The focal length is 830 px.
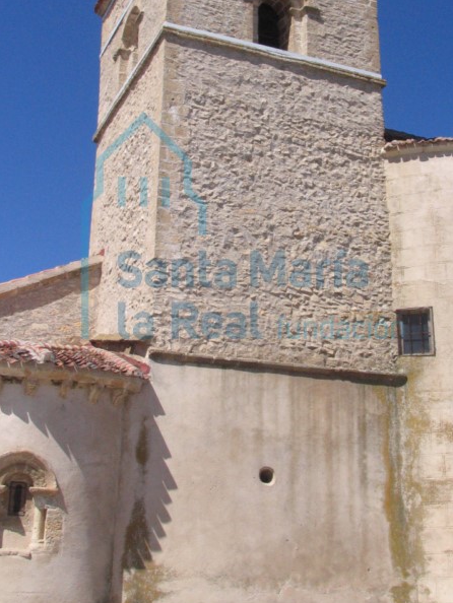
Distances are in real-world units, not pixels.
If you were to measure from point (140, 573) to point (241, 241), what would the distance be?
5173 millimetres

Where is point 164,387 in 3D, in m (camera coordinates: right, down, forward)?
(-0.90, 1.23, 12.22)

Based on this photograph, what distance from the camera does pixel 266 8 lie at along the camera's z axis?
16.1m

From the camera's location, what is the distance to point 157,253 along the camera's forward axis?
42.0ft

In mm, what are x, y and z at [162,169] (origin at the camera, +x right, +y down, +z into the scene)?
(-1036, -2130, 13250)

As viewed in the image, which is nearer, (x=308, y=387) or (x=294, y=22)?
(x=308, y=387)

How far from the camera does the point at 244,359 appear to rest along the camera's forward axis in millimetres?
12756

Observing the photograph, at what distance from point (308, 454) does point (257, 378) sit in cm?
139

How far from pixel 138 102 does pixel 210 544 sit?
7.83m

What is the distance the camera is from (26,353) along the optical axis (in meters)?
11.2

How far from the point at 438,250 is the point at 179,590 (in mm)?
6794

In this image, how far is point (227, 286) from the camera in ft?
43.0

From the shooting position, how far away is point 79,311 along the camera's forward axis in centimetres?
1501

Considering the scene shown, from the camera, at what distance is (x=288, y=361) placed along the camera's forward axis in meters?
13.1

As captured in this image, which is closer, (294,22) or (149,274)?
(149,274)

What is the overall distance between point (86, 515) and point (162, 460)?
1267 mm

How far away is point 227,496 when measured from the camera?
12223mm

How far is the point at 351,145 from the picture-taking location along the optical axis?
15002mm

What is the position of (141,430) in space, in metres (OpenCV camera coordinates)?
(-1.19, 1.81, 11.97)

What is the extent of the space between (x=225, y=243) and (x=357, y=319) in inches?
102
